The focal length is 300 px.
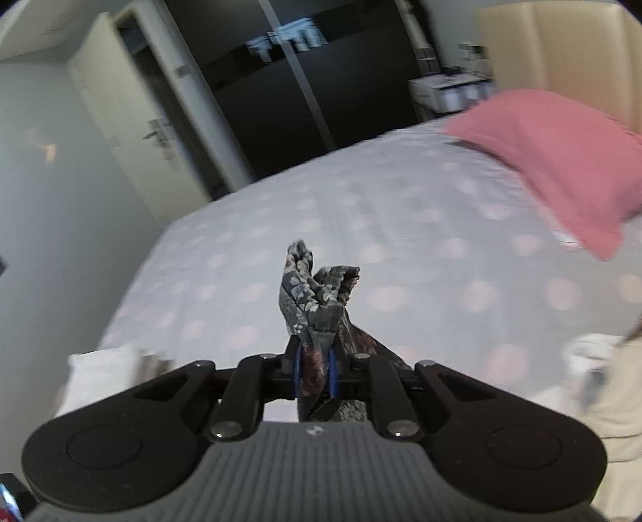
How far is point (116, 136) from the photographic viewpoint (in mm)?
1745

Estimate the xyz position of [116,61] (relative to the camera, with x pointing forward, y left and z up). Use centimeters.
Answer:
(131.5, 135.3, 142.4)

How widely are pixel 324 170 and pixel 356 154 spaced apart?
16.7cm

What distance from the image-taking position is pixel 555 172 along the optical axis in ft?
1.770

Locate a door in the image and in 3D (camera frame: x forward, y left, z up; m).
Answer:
(131, 120), at (1.636, 1.298, 1.068)

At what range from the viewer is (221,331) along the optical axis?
2.299ft

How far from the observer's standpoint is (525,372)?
0.366 m

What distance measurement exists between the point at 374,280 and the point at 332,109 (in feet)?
5.478

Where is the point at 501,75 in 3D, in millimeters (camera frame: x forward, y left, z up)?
(1019, -896, 951)

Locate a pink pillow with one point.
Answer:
(561, 161)

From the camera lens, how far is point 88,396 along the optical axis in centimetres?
47.5

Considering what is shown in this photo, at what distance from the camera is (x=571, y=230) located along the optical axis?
0.491 m

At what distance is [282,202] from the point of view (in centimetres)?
112.8

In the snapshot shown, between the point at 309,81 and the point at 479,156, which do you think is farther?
the point at 309,81

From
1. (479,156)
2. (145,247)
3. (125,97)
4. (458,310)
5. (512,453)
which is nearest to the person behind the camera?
(512,453)

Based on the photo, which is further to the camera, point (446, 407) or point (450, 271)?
point (450, 271)

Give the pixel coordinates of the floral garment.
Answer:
(317,296)

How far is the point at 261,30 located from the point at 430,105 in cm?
118.9

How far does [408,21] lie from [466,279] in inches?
88.89

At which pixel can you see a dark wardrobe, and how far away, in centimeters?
(301, 100), 183.3 centimeters

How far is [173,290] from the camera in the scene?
955mm
